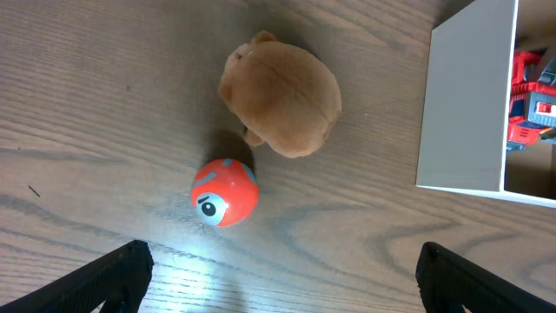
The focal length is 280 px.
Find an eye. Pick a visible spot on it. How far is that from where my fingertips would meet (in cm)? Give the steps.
Where the fingertips would meet: pixel (277, 256), depth ≈ 9.5 cm
Eye: pixel (211, 208), depth ≈ 22.4 cm
Forward = object depth − fingertip depth = 22.4 − 9.5 = 12.9 cm
Right of the fingertips ≈ -5.3 cm
Down from the fingertips ≈ 0.7 cm
Total distance = √(forward² + right² + down²) = √(12.9² + (-5.3)² + 0.7²) = 14.0 cm
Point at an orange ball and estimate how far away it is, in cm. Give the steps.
Location: (224, 189)
Edge pixels: (193, 207), (254, 177)
Size in the image = √((254 − 193)² + (207 − 177)²) = 68 px
Actual size ≈ 5.5 cm
Distance = focal length × actual size ÷ size in the image = 280 × 5.5 ÷ 68 = 22.6 cm
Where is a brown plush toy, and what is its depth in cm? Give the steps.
Location: (279, 88)
Edge pixels: (224, 71), (333, 124)
Size in the image = √((333 − 224)² + (124 − 71)²) = 121 px
Actual size ≈ 10.1 cm
Distance = focal length × actual size ÷ size in the image = 280 × 10.1 ÷ 121 = 23.4 cm
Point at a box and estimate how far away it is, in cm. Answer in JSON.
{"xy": [466, 165], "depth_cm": 24.6}
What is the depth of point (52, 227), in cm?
25.2
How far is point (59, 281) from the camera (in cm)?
6.6
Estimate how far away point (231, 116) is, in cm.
28.5
